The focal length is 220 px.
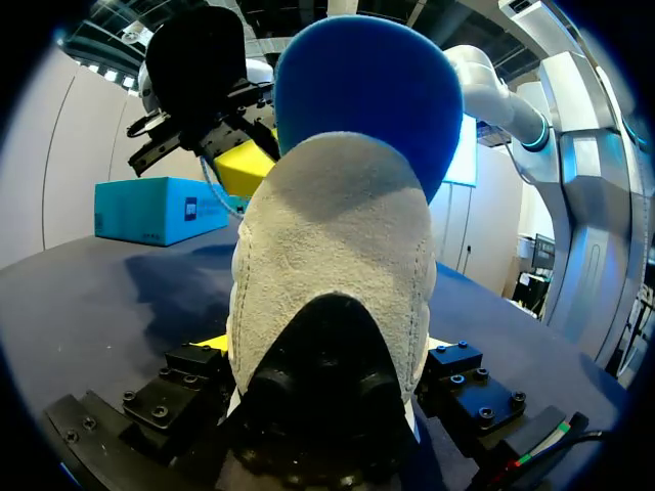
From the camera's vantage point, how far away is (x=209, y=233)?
0.535 meters

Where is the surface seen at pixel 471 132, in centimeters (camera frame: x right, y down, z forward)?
(110.2, -89.4, 118.4)

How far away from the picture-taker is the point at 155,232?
338mm

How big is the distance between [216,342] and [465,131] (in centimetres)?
184.8

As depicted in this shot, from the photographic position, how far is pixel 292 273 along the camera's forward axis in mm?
57

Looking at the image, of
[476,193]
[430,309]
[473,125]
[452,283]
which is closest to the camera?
[430,309]

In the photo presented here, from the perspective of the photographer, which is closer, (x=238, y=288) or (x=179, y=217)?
(x=238, y=288)

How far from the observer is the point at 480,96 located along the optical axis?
264 millimetres

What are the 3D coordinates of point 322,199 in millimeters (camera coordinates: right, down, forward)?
(-1, -14, 60)

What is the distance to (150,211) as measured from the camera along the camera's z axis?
1.073 feet

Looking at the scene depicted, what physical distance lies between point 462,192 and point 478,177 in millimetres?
309

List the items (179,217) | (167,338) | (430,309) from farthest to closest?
(179,217), (430,309), (167,338)

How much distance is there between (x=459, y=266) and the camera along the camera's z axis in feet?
7.020

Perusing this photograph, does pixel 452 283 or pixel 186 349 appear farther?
pixel 452 283

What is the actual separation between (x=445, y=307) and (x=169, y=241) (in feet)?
1.638

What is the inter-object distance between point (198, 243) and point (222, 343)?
405mm

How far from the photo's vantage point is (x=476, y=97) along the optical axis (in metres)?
0.272

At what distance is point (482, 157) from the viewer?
1.840 meters

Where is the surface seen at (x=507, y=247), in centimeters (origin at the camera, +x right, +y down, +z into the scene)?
(222.4, -4.0, 197.0)

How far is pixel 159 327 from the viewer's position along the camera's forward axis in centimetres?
13.2

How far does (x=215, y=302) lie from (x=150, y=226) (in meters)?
0.297

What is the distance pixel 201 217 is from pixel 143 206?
0.592ft

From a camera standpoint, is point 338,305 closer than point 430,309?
Yes
